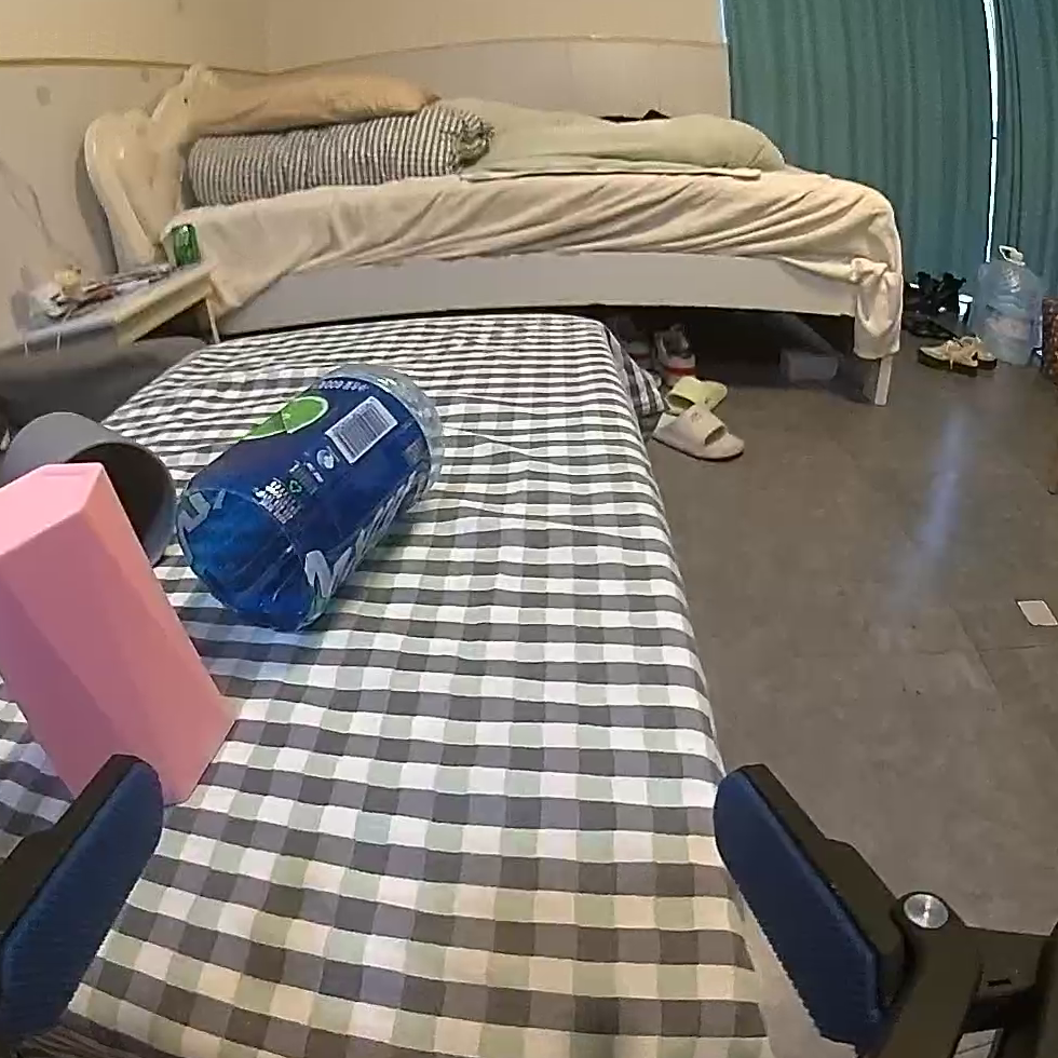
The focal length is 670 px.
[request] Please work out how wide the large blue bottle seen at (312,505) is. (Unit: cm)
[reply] roughly 6.5cm
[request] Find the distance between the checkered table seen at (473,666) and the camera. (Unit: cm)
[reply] roughly 22.2cm
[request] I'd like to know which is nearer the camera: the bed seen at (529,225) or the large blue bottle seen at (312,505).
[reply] the large blue bottle
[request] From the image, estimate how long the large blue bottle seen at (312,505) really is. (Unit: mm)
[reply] roughly 120mm
